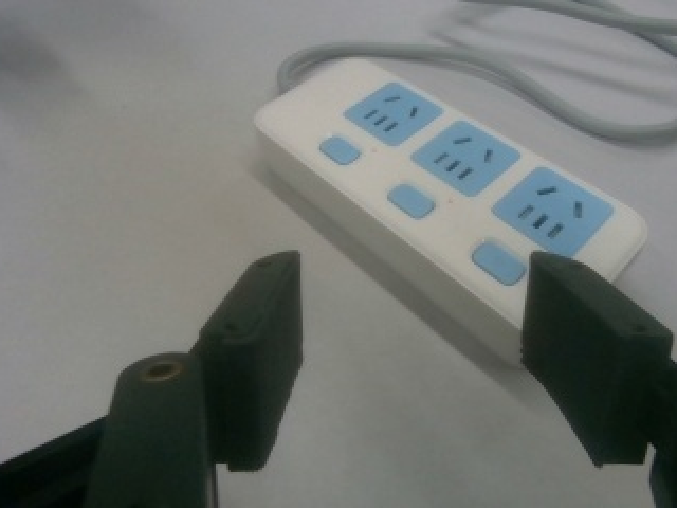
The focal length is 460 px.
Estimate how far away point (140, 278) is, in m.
0.201
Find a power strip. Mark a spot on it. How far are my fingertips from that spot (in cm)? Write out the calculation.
Where the fingertips would meet: at (410, 280), depth ≈ 11.2 cm
Power strip: at (451, 200), depth ≈ 17.8 cm
Ahead = object depth − fingertip depth = 17.8 − 11.2 = 6.6 cm
Right of the fingertips ≈ 2.1 cm
Down from the fingertips ≈ -2.7 cm
Total distance = √(ahead² + right² + down²) = √(6.6² + 2.1² + (-2.7)²) = 7.4 cm
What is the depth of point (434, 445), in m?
0.156
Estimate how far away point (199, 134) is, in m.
0.253
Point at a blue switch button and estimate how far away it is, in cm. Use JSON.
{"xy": [500, 263], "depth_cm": 16.1}
